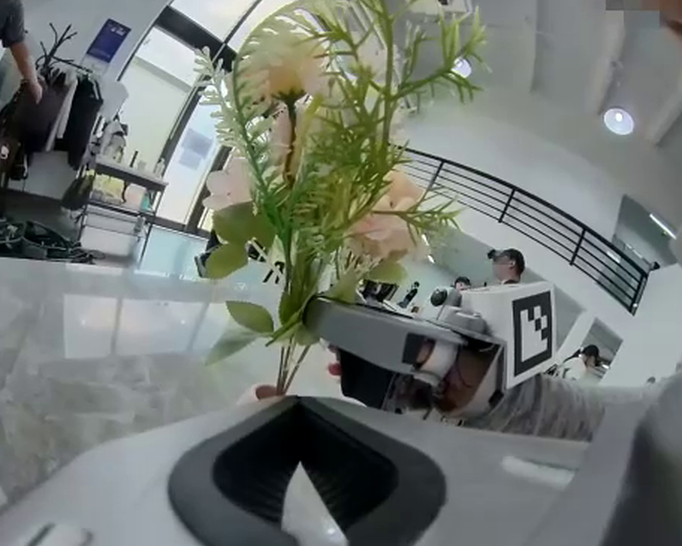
Q: Kindly provide the distance between point (171, 205) and point (220, 160). Use m. No need to be exact. Digits only.
A: 1.0
Q: Taking point (438, 364) as the reference, how far behind it is point (183, 201) in depth (m)? No need to be exact. Digits only.
A: 2.6
Q: Find out if point (220, 160) is farther than 2 meters from the camera
A: yes
Q: How far back from the lens is point (184, 129) (m)? No need to be exact. Digits only.
A: 2.3
Q: Point (147, 286) or point (193, 141): which one is nearer the camera?
A: point (147, 286)
Q: How far does the camera sit from point (171, 205) (m)? No need to be exact. Digits only.
A: 2.6
Q: How far is point (438, 364) to point (184, 129) (m)? No need to be exact. Digits only.
A: 3.6
Q: How far is point (183, 201) from point (147, 286) (m)? No need to be exact. Digits only.
A: 3.2
